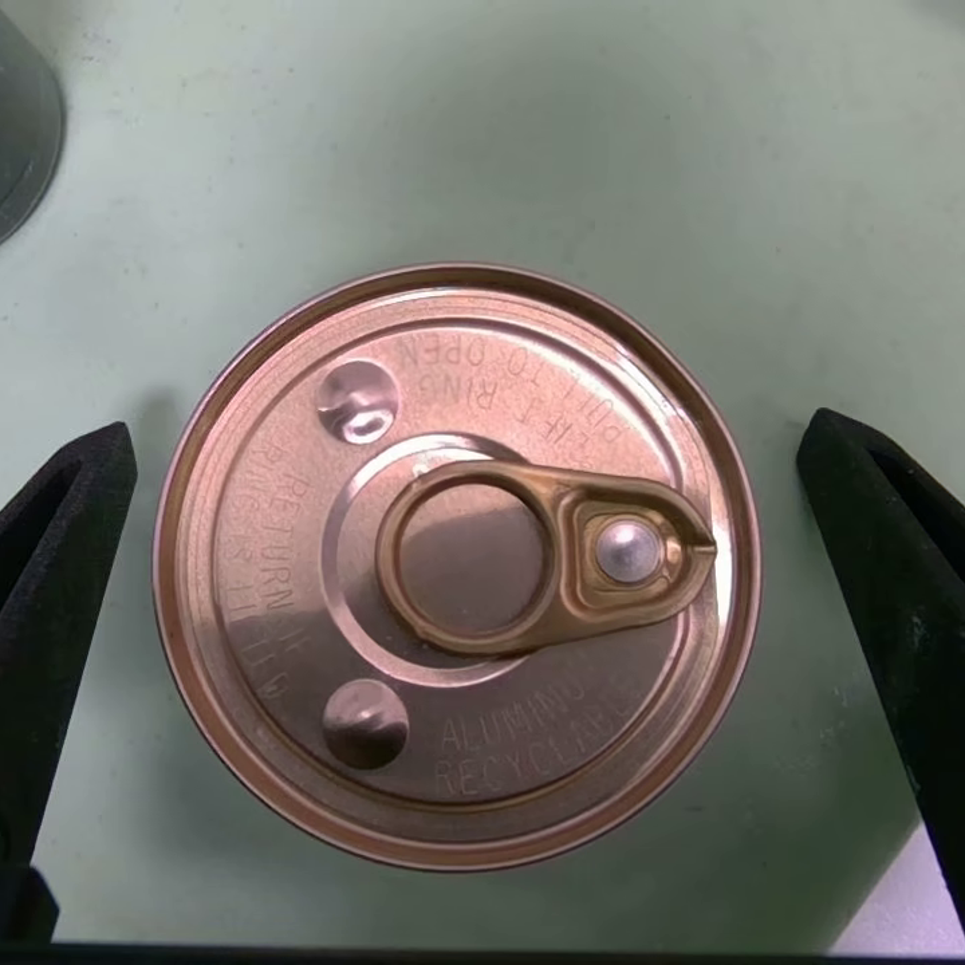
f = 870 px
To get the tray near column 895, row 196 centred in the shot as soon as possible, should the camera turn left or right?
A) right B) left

A

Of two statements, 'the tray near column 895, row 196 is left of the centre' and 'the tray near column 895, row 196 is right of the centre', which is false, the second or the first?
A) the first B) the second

A

